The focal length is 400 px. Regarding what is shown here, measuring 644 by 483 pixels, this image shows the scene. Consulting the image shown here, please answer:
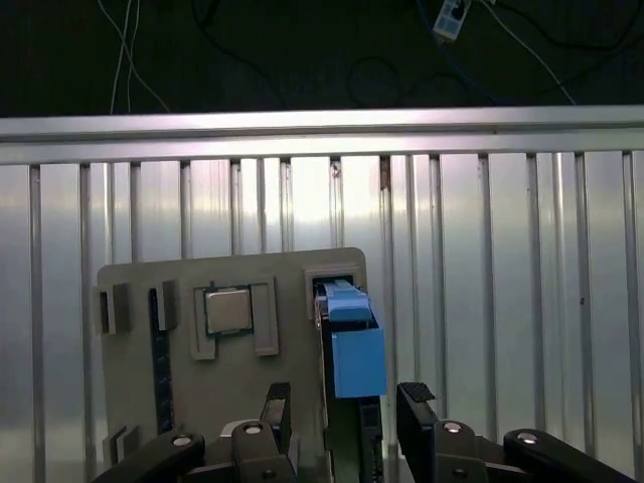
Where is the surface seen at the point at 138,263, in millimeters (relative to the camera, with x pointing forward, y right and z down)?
(306, -140, 13)

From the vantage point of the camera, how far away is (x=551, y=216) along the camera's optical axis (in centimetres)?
32.3

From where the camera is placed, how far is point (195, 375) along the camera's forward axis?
0.304 metres

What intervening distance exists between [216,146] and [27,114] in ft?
3.924

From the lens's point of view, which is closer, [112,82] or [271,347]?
[271,347]

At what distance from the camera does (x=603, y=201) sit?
324 millimetres

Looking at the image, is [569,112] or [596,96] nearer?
[569,112]

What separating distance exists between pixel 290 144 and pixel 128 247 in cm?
15.3

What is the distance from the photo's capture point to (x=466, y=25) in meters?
1.169

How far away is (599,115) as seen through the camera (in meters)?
0.320

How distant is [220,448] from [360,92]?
1.177 m

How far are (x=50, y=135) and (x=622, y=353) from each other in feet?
1.618

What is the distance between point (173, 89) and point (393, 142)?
3.388ft

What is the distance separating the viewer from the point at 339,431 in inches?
6.35

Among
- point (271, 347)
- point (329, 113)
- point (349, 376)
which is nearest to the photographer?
point (349, 376)

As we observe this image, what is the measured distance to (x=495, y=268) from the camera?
1.055ft

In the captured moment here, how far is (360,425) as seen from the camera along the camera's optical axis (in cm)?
16.1

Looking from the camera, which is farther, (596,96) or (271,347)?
(596,96)

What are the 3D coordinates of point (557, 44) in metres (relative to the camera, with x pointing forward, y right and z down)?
(1.185, 0.716, -0.604)

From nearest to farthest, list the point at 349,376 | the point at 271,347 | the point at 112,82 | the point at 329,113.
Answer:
the point at 349,376
the point at 271,347
the point at 329,113
the point at 112,82

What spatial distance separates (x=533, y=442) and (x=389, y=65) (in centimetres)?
121.3

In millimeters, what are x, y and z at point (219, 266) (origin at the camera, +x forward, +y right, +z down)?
(307, -77, 15)

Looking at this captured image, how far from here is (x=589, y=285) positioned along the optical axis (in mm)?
324
